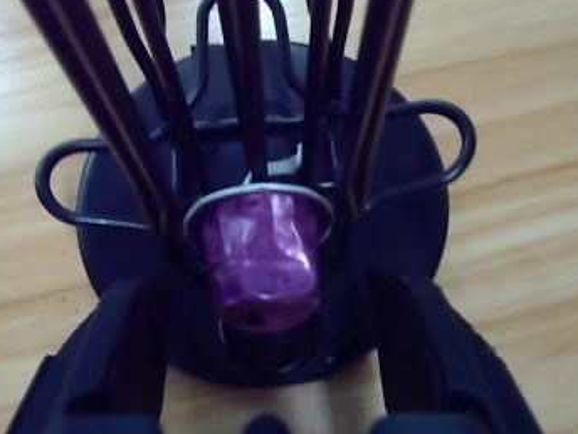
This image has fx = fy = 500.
How far apart are point (69, 296) and the purple capsule at (266, 264) in real space, point to point, in centimeters? No need to be exact. Leave out the unit. Answer: 8
Estimate the camera's range to the purple capsule at (266, 264). Answer in centimeters. No need to be exact. Leave out the unit. Answer: 10
Tell me the distance between the camera and point (63, 330). Answer in centimeters. No need to be exact. Leave out the unit. Answer: 14
depth of point (533, 317)
Answer in centimeters. No need to be exact. Leave out the unit. Answer: 14
Please tell me the depth of point (177, 273) as seen from the camera. Answer in centimeters. No need to be exact. Leave out the unit. Answer: 14
Is it the case that point (106, 263) is closer to the camera than point (457, 88)? Return a boolean. Answer: True
What distance is point (301, 391) from the camera at, in centimeters? No need to be exact. Leave out the unit. Answer: 14
What distance separates point (69, 296) from the camera, in centimeters? No need to be exact. Leave out the unit. Answer: 15
